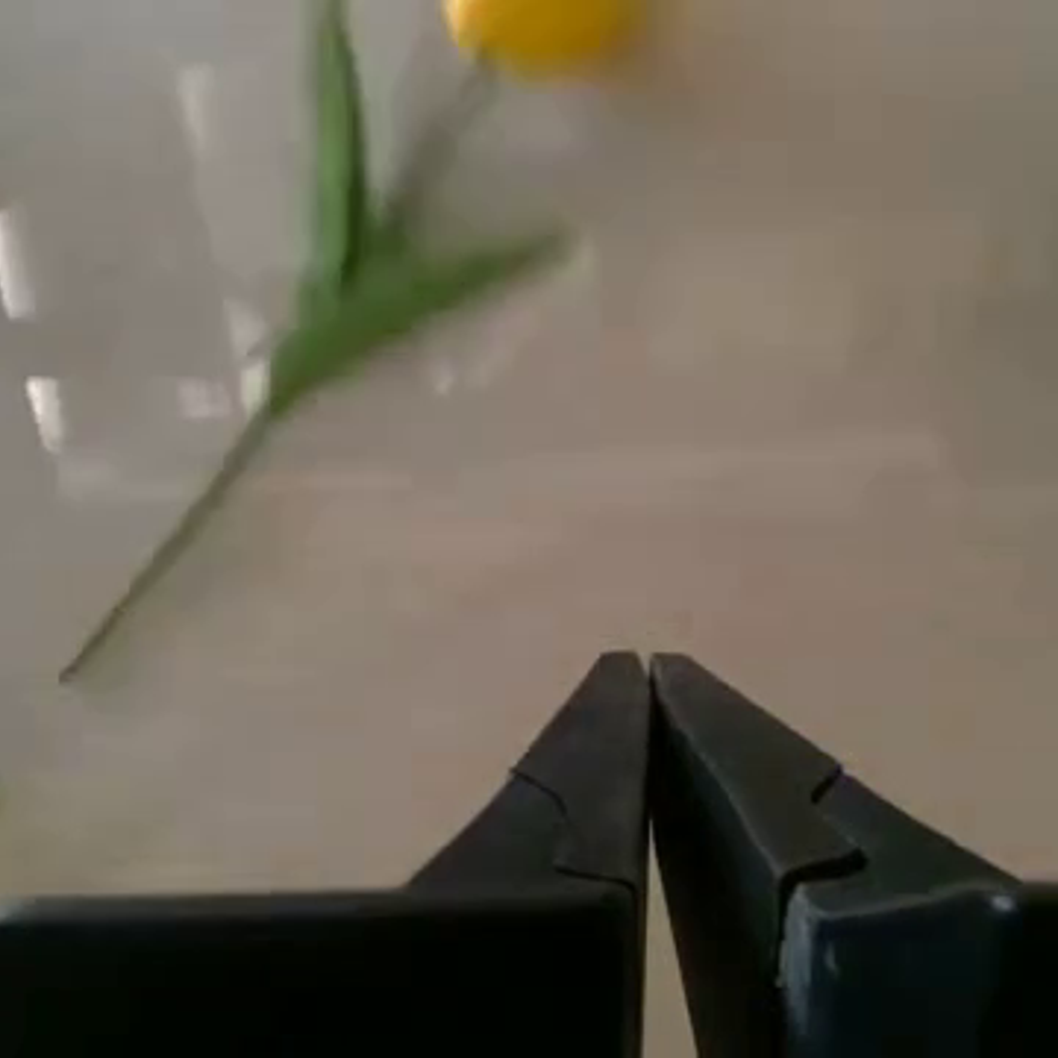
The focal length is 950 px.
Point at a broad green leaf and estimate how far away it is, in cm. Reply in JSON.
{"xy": [407, 292], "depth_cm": 23.8}
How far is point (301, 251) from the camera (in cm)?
25.5
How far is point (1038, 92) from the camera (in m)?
0.170
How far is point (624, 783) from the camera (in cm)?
7.2
